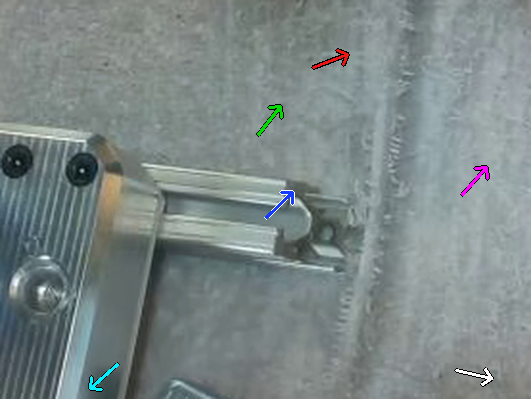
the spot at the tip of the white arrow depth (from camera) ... 35.3 cm
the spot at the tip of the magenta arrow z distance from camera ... 37.0 cm
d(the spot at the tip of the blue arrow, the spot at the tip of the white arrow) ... 8.4 cm
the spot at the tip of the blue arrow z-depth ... 36.6 cm
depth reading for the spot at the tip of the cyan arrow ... 34.7 cm
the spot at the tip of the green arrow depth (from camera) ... 39.7 cm
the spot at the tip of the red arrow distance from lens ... 39.4 cm
